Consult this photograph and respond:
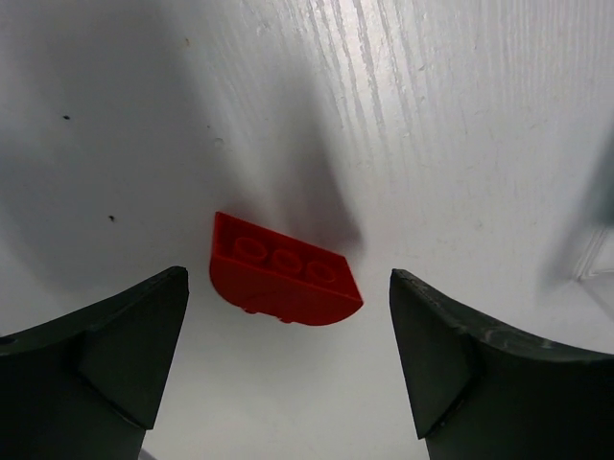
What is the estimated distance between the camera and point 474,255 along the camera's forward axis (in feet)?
0.616

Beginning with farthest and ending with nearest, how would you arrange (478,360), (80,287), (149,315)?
(80,287) → (149,315) → (478,360)

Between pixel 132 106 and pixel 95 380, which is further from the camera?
pixel 132 106

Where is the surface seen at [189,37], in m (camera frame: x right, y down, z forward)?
(-0.036, -0.063, 0.120)

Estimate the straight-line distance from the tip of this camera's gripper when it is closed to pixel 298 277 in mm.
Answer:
5

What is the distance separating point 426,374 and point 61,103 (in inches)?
5.63

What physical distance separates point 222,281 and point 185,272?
0.075 ft

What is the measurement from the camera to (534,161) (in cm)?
16.3

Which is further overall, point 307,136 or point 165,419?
point 165,419

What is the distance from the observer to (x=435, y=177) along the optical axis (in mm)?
161

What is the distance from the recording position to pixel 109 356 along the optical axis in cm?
9.1

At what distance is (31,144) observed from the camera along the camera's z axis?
13.1 cm

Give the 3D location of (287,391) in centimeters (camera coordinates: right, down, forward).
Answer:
(-0.7, 9.4, 22.4)

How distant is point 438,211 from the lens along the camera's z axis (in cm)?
17.0

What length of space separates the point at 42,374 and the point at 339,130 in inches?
4.63

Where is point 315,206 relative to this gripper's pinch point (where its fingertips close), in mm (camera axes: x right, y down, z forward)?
(12, -28, 11)

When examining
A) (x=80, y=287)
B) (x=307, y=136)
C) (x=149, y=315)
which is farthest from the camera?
(x=80, y=287)

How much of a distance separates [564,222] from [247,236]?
156 millimetres

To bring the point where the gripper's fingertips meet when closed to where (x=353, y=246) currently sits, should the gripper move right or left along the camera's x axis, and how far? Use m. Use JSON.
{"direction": "right", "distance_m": 0.030}

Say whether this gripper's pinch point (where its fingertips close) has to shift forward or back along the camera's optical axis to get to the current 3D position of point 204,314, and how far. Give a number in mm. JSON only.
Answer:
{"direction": "forward", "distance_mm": 34}

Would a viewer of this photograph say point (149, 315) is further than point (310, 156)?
No

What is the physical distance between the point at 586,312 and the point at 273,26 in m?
0.240

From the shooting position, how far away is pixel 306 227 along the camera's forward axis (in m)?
0.165

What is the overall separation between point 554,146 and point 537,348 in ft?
0.415

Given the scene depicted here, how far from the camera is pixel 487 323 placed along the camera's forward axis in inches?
3.51

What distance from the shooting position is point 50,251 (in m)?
0.154

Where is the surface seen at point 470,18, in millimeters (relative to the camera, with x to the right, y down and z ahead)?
(59, -75, 129)
